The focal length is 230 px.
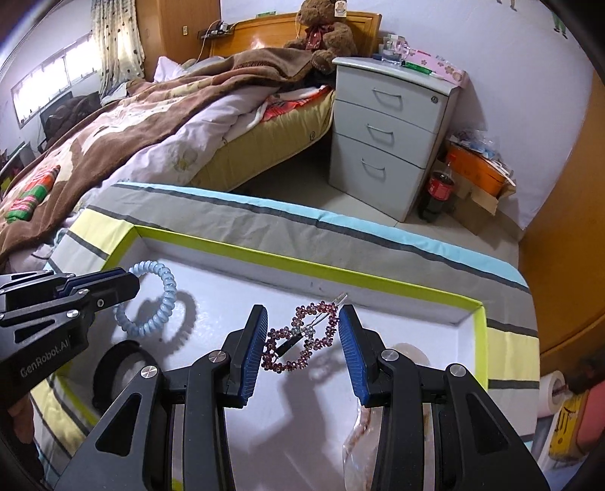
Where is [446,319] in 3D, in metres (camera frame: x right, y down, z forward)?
(0.104, 0.047, 0.137)

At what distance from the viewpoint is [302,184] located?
101.5 centimetres

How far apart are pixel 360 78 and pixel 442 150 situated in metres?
0.466

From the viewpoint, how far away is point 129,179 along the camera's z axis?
36.8cm

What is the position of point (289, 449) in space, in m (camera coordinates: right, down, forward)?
(-0.006, 0.112, 0.098)

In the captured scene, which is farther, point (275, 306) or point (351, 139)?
point (351, 139)

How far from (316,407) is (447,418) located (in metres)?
0.085

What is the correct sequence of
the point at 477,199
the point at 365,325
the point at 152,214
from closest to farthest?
the point at 365,325, the point at 152,214, the point at 477,199

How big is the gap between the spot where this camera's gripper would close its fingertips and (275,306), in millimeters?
30

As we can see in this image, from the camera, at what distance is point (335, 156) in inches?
34.78

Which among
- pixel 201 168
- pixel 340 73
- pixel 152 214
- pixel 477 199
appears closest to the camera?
pixel 152 214

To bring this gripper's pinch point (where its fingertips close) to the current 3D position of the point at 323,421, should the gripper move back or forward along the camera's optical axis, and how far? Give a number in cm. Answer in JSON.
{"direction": "back", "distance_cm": 2.0}

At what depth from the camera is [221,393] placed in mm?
63

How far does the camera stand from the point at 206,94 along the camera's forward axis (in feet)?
1.842

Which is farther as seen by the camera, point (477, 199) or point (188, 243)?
point (477, 199)

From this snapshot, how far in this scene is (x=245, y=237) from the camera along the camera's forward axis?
190mm

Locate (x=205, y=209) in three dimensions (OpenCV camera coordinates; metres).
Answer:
(-0.093, -0.043, 0.211)

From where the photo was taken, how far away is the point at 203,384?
6.1cm

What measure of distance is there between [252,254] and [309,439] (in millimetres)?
120

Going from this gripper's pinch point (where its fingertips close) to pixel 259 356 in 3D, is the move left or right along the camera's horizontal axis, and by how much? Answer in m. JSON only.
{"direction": "left", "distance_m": 0.019}

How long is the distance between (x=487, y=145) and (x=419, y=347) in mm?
1021

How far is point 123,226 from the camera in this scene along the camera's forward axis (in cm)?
20.1

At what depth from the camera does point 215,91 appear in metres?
0.528

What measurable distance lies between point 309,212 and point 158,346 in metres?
0.165

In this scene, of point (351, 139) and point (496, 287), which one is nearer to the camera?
point (496, 287)

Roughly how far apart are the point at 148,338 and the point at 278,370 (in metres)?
0.101

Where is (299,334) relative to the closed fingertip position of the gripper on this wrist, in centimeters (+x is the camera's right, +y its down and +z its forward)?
(-0.2, 0.7, -0.9)
